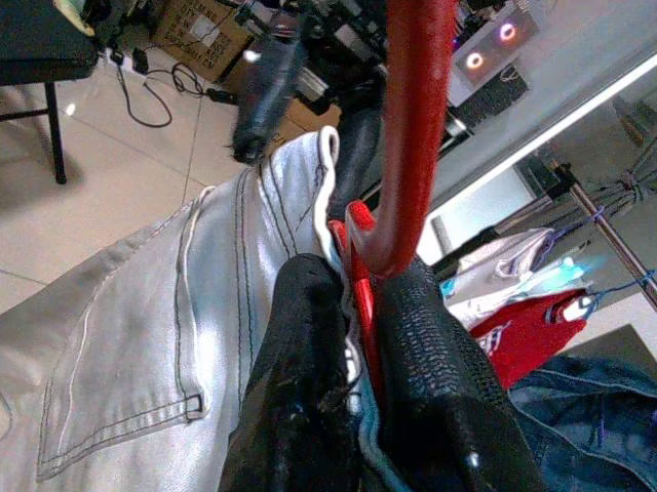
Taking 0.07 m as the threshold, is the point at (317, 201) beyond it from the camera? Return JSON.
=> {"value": true}
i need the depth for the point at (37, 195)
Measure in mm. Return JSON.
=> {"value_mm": 953}
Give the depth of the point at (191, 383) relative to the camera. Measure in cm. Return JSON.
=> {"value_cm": 12}
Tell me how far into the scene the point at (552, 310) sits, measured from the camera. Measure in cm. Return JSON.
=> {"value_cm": 70}
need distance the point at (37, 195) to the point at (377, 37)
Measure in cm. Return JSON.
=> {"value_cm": 105}
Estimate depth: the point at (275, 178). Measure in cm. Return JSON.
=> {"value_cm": 14}
